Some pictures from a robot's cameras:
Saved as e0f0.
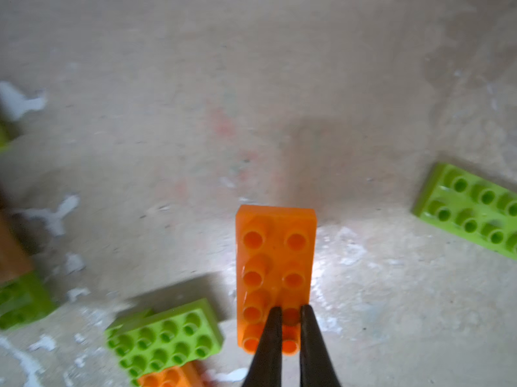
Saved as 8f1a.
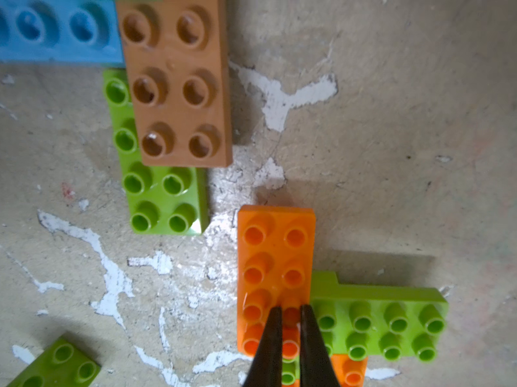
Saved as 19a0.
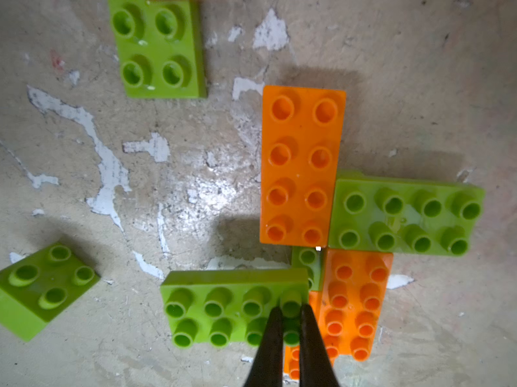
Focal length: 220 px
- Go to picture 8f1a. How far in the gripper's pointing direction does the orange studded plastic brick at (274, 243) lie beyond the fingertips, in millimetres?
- Around 7 mm forward.
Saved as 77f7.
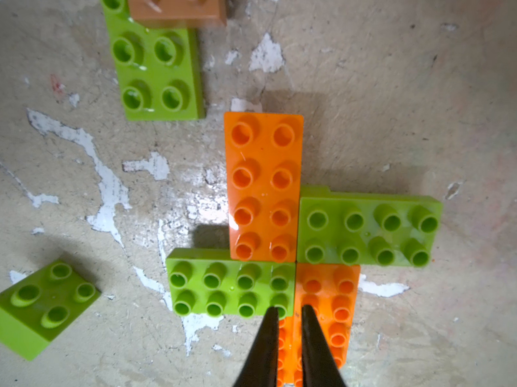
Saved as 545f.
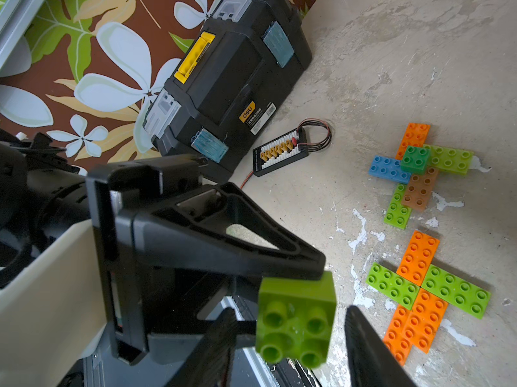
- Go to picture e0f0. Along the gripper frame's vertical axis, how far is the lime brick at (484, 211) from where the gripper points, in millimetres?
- 26 mm up in the wrist view.
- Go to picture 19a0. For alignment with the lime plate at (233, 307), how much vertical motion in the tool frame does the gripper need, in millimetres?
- That's 2 mm up, gripper frame.
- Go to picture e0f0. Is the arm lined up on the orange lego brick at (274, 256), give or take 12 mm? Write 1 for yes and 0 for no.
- 0
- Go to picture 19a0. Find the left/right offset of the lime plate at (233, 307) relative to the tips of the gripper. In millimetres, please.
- Roughly 25 mm to the left for the lime plate at (233, 307).
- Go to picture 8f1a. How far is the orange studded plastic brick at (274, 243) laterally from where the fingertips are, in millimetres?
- 6 mm to the left, approximately.
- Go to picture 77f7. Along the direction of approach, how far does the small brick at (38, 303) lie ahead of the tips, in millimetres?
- It's 12 mm.
